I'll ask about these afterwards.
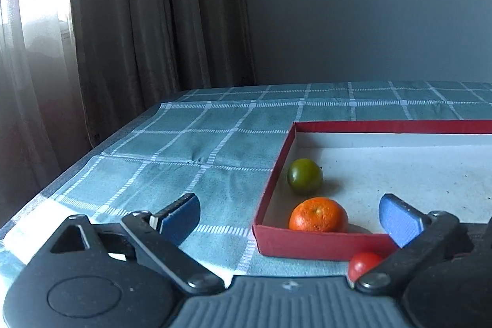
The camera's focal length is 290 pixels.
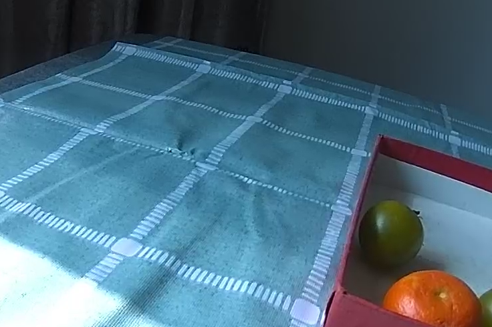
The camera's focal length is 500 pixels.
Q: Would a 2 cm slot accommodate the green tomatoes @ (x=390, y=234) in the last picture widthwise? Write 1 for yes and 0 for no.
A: 0
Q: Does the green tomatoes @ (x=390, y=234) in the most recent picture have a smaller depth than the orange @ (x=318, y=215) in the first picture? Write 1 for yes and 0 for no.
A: 0
